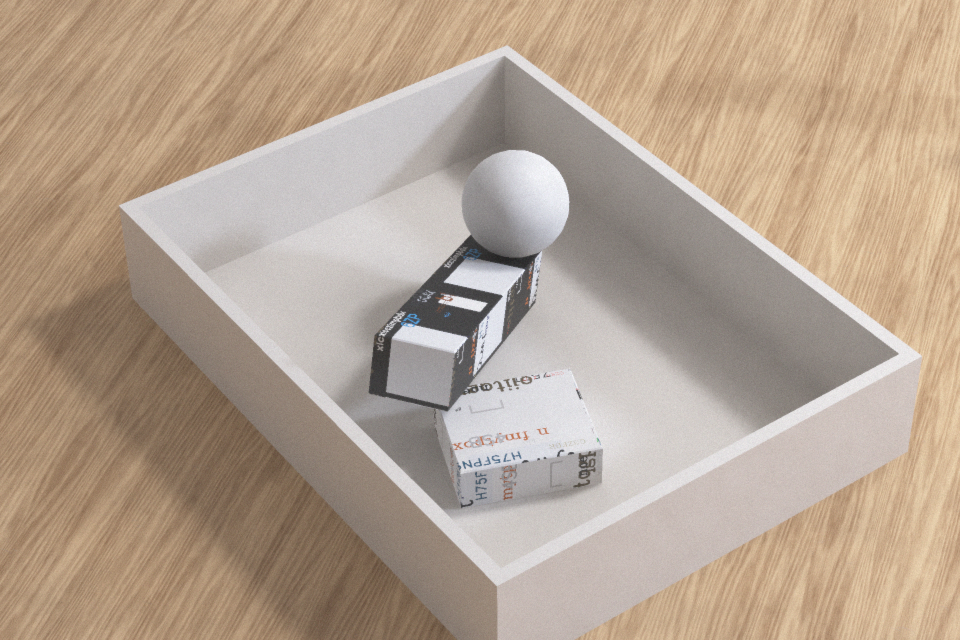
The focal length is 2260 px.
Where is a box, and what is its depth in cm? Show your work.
Location: (452, 326)
Edge pixels: (416, 291), (494, 353)
Size in pixels = sqrt((494 - 416)**2 + (353 - 291)**2) = 100 px
Physical size ~ 6.0 cm
Distance from the camera = focal length * physical size / size in pixels = 2260 * 6.0 / 100 = 135.6 cm
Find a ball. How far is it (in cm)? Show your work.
Location: (515, 203)
Edge pixels: (515, 150), (515, 257)
Size in pixels = 257 - 150 = 107 px
Physical size ~ 6.5 cm
Distance from the camera = focal length * physical size / size in pixels = 2260 * 6.5 / 107 = 137.3 cm
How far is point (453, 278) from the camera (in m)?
1.364
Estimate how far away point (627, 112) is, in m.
1.606
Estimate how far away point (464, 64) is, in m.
1.521
